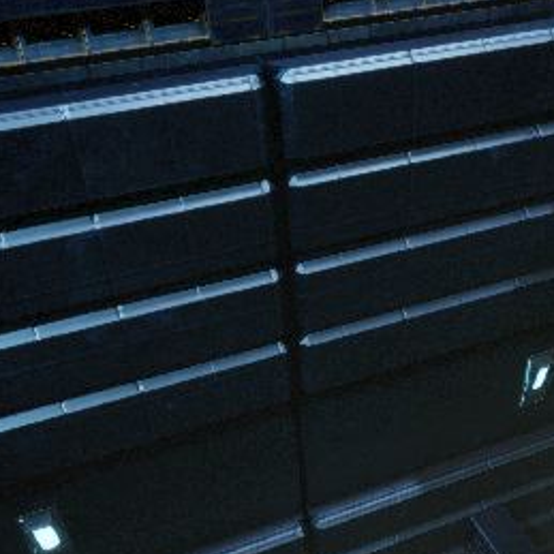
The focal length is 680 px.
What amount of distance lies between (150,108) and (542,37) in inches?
147

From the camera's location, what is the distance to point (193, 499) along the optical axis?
27.2 feet

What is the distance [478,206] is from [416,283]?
105 centimetres

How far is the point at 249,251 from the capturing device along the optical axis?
6593mm

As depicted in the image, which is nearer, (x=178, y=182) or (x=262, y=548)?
(x=178, y=182)

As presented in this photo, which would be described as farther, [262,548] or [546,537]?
[546,537]

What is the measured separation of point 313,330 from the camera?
24.6 ft

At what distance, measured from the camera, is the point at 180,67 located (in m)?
6.01

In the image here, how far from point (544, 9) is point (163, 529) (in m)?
7.22

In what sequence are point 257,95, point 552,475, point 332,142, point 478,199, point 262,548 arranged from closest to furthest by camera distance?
point 257,95 < point 332,142 < point 478,199 < point 262,548 < point 552,475

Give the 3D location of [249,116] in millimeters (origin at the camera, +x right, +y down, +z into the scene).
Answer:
(-215, -1335, 5953)

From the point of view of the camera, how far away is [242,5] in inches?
234

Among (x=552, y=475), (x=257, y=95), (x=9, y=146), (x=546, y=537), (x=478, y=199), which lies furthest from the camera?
(x=546, y=537)

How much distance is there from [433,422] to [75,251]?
17.6 feet

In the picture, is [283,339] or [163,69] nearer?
[163,69]

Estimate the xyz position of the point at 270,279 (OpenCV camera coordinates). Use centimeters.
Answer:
(-5, 4, 686)

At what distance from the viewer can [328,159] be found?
6.63 meters

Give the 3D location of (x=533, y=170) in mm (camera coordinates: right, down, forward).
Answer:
(2752, -1121, 7228)

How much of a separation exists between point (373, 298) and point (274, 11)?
3.01 meters

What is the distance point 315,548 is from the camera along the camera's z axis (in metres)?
9.43

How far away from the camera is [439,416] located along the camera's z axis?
9052 mm

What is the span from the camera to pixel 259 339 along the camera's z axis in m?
7.15

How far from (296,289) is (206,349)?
1104 millimetres
